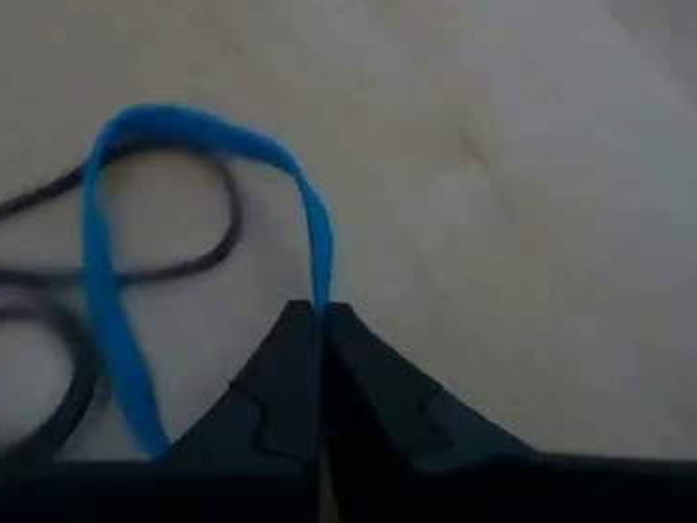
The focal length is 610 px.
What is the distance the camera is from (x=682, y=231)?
118mm

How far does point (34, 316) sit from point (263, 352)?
0.146 ft

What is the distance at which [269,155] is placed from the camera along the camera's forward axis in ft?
0.363

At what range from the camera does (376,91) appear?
0.384 feet

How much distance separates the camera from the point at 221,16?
117 millimetres

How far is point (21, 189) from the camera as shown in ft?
0.340

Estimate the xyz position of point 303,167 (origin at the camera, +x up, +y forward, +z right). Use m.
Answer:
(0.017, 0.112, -0.009)

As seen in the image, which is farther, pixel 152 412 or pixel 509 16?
pixel 509 16

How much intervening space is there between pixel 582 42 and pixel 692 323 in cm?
5.5

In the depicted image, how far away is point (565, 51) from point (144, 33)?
82 mm

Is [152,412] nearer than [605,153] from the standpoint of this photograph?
Yes

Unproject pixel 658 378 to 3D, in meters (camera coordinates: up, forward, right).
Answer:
(-0.019, 0.111, 0.050)

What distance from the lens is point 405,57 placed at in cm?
12.0

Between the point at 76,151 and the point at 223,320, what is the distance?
0.042 meters

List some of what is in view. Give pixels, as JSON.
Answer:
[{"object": "blue rubber band", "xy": [102, 286]}]

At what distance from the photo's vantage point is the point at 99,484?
3.4 centimetres

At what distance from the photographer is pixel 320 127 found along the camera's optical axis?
0.374 ft
